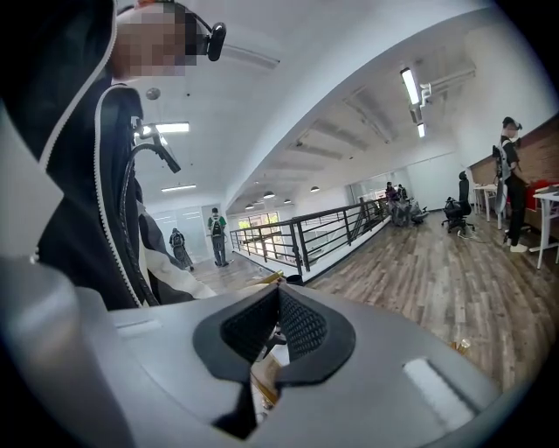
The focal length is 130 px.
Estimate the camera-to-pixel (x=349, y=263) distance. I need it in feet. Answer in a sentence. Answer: It's 7.0 ft away.
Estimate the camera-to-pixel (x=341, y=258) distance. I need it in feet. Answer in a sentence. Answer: It's 7.7 ft away.
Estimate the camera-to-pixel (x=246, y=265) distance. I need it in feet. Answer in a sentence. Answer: It's 11.6 ft away.
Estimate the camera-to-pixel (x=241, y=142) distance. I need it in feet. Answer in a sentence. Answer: It's 10.3 ft away.
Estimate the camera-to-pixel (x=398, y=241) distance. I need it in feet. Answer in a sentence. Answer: It's 7.5 ft away.
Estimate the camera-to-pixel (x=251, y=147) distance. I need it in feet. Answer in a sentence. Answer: It's 8.7 ft away.
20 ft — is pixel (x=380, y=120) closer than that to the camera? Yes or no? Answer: yes
